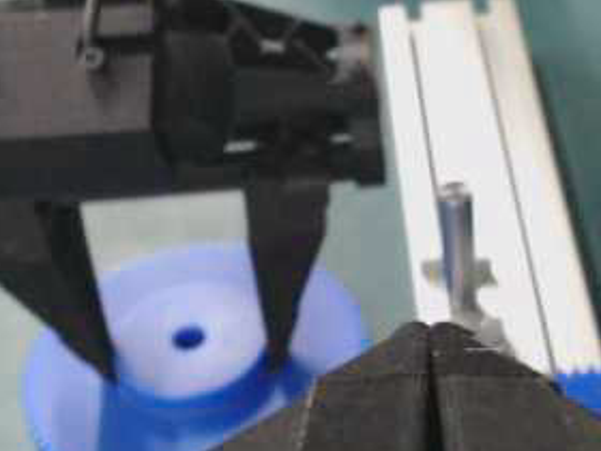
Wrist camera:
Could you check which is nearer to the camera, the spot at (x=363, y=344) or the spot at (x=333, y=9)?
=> The spot at (x=363, y=344) is closest.
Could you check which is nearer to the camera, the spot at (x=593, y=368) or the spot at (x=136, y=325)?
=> The spot at (x=593, y=368) is closest.
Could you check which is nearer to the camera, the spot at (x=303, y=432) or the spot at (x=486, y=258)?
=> The spot at (x=303, y=432) is closest.
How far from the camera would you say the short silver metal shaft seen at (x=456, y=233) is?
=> I'd estimate 18.9 inches.
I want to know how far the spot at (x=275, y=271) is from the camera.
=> About 17.7 inches.
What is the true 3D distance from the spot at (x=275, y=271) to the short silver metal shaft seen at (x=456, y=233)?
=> Roughly 2.7 inches.
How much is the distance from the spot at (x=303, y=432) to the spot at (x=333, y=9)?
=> approx 23.5 inches
